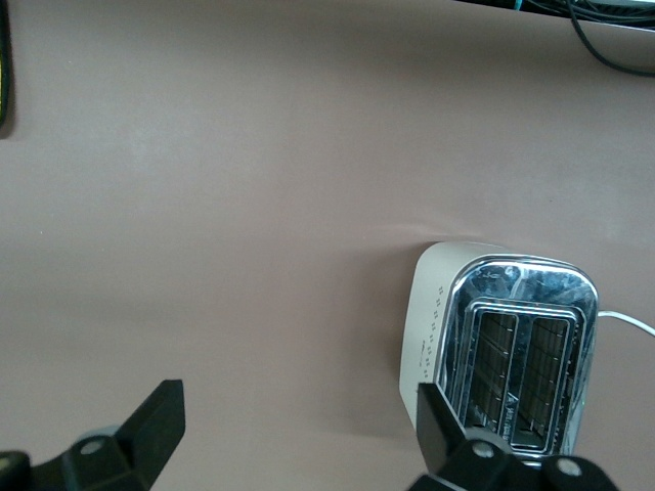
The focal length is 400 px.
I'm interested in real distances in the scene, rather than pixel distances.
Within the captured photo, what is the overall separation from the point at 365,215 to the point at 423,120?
151 millimetres

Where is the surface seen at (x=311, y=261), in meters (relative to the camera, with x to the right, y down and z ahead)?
(-0.026, 0.020, 0.557)

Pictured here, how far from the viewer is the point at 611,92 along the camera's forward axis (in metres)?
0.540

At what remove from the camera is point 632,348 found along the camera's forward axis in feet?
1.890

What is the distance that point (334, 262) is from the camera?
0.558 meters

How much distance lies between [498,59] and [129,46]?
0.498m

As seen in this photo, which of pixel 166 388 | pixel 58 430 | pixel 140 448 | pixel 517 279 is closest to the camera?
pixel 140 448

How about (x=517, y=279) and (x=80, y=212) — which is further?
(x=80, y=212)

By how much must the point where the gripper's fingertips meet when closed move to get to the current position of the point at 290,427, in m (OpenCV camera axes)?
(-0.048, 0.206, 0.418)

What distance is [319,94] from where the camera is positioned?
0.534 metres

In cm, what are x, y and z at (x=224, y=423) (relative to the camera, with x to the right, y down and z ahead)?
(-15.5, 26.1, 58.0)

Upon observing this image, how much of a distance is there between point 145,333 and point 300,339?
22.2 cm

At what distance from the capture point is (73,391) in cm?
57.2

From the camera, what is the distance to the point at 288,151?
21.31 inches

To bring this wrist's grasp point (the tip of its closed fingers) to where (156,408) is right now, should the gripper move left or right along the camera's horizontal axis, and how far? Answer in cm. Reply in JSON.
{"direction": "left", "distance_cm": 4.5}

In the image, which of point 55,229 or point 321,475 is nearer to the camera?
point 55,229

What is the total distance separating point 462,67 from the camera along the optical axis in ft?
1.750

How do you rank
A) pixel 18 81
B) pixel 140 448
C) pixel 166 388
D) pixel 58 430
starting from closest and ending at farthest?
pixel 140 448
pixel 166 388
pixel 18 81
pixel 58 430

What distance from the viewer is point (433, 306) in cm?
43.7

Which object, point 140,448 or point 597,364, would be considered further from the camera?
point 597,364

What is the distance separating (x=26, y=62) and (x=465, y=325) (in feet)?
2.110

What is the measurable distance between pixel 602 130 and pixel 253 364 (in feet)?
1.942

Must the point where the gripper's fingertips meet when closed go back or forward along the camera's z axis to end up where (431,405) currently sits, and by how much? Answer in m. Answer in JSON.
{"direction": "back", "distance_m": 0.036}

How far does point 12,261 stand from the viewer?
1.810 feet

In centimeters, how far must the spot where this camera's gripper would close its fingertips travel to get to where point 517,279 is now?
28.9

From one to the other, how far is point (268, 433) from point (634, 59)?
73.3 cm

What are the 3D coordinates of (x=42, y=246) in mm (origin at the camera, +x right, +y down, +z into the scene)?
(-403, -2, 550)
